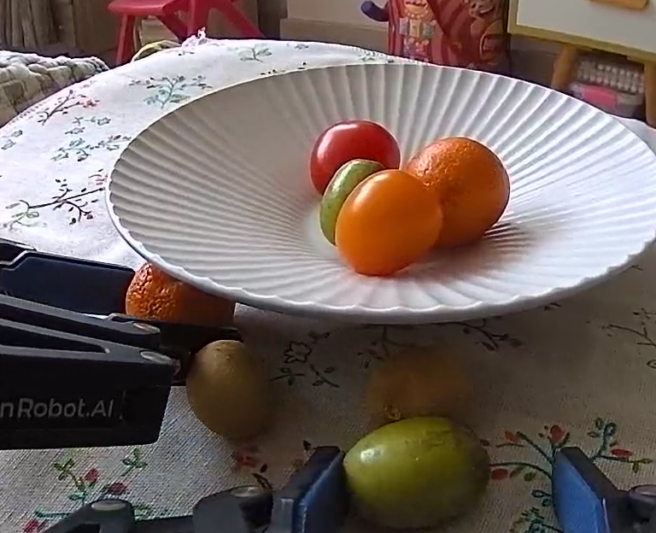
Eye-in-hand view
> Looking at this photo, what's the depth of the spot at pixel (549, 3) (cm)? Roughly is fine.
About 102 cm
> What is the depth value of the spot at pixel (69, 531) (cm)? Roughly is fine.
About 8 cm
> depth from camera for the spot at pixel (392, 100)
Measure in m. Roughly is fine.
About 0.31 m
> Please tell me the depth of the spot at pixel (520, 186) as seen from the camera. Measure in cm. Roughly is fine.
About 26 cm
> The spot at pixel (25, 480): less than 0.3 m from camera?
Yes
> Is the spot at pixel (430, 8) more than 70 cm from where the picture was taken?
Yes
